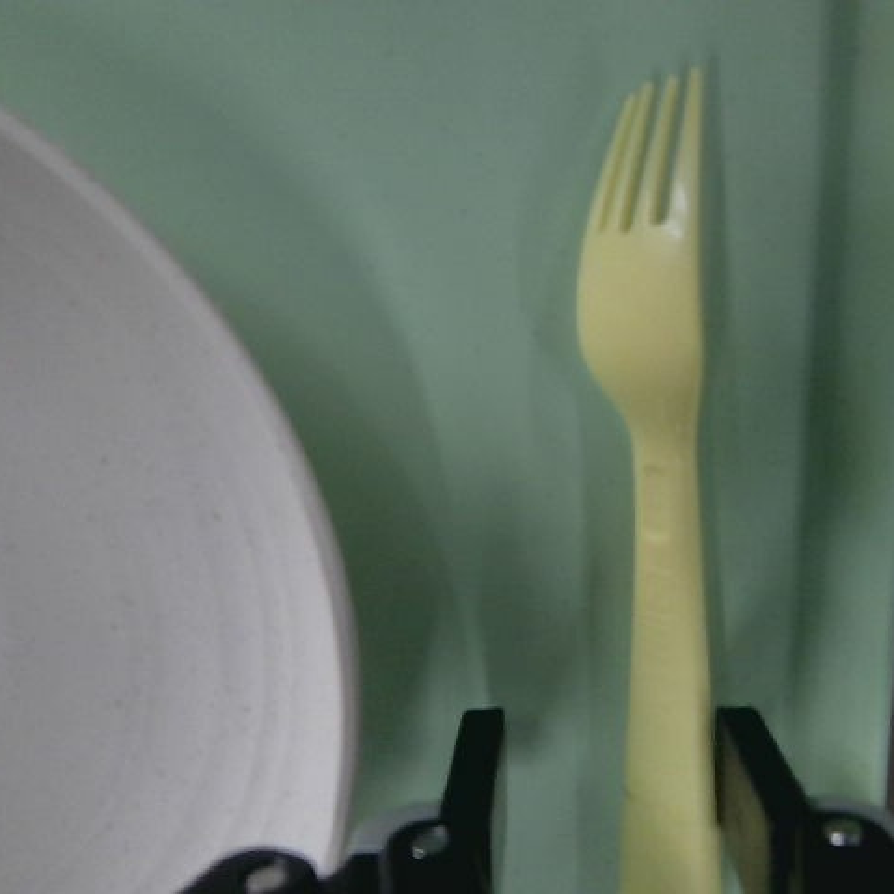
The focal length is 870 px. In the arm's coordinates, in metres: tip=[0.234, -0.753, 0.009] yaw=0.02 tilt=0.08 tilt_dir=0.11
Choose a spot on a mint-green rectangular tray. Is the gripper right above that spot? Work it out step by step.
Mint-green rectangular tray: pixel (365, 172)
Going straight down, the gripper lands at: (610, 761)
Offset right in the image ≈ -0.039 m
Offset up in the image ≈ 0.107 m
Image right, in the arm's axes = (cos(yaw), sin(yaw)) = (cos(0.02), sin(0.02)) = (1.000, 0.020)
Image up, in the arm's axes = (-sin(yaw), cos(yaw)) = (-0.020, 1.000)
Move = offset right · image right + offset up · image up = -0.039 · (1.000, 0.020) + 0.107 · (-0.020, 1.000) = (-0.041, 0.106) m
Goal = tip + move = (0.234, -0.753) + (-0.041, 0.106) = (0.193, -0.647) m
Distance to move = √((-0.041)² + 0.106²) = 0.114 m
Lined up (within 0.02 m)? 0.114 ≥ 0.02, so no
